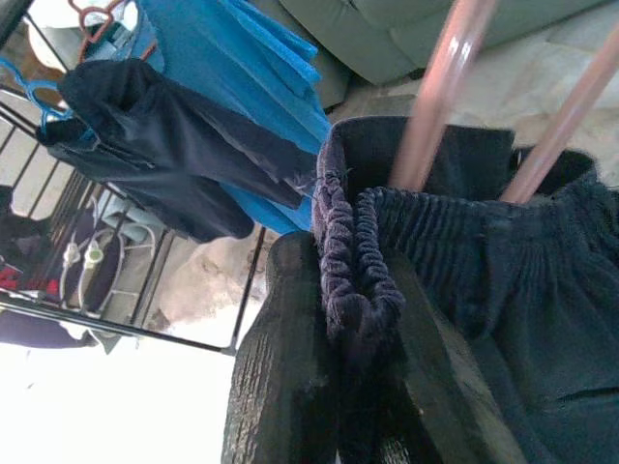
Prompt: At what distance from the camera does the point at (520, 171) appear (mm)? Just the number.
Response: 128

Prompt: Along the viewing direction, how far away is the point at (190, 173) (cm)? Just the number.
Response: 67.5

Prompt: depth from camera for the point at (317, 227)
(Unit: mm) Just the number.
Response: 84

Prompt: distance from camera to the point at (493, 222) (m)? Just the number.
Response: 0.107

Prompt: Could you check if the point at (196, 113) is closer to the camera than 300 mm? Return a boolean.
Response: False

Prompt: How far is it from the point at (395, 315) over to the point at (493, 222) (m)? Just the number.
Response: 0.060

